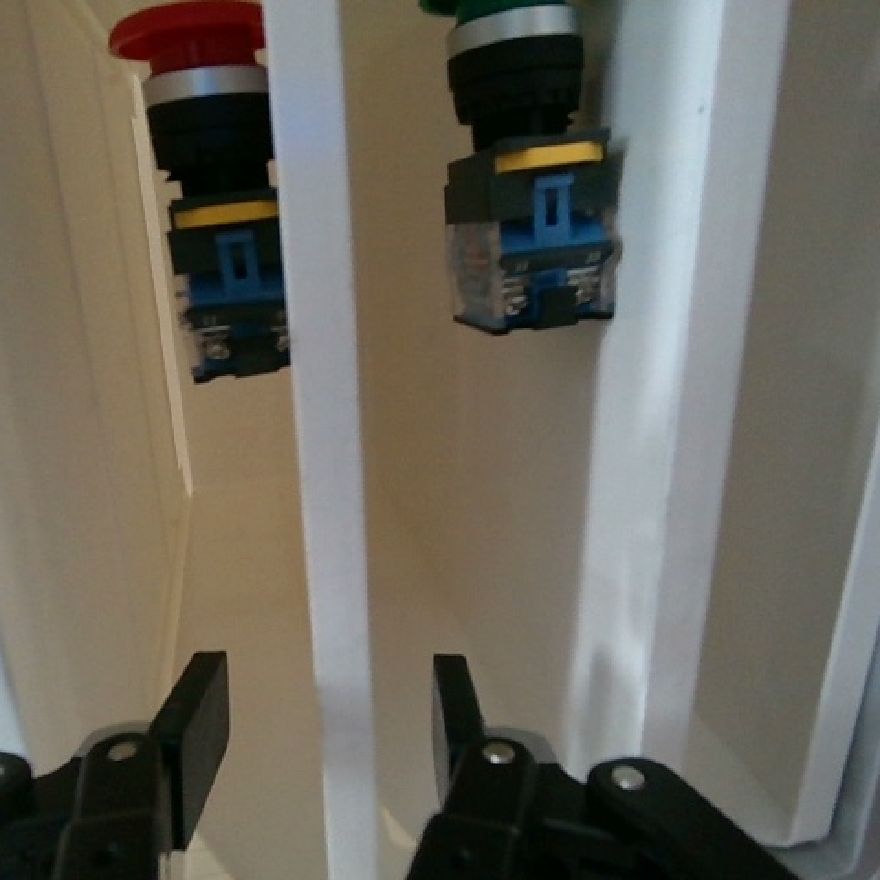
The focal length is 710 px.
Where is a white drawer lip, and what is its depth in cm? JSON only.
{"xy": [329, 457], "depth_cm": 13.1}
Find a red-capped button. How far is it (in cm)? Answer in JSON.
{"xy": [193, 32], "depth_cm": 14.3}
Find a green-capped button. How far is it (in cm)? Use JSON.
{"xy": [514, 37], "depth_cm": 14.3}
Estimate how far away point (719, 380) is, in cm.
12.6
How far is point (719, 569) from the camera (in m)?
0.224
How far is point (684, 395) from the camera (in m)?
0.128
